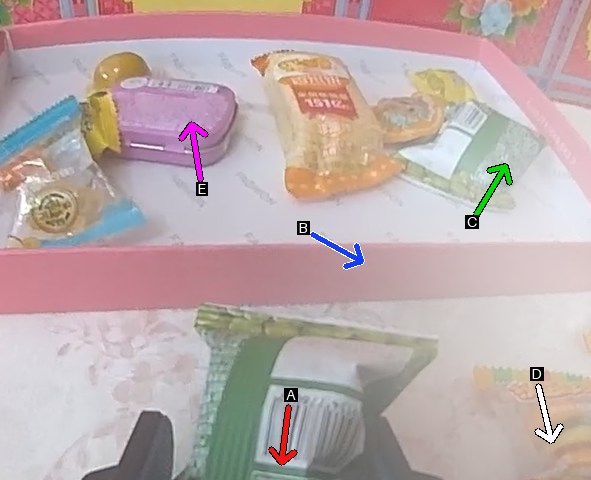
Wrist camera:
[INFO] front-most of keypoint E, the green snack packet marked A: The green snack packet marked A.
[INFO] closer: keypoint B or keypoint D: Keypoint D.
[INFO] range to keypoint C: 20.5 cm.
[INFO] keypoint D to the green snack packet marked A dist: 8.2 cm.
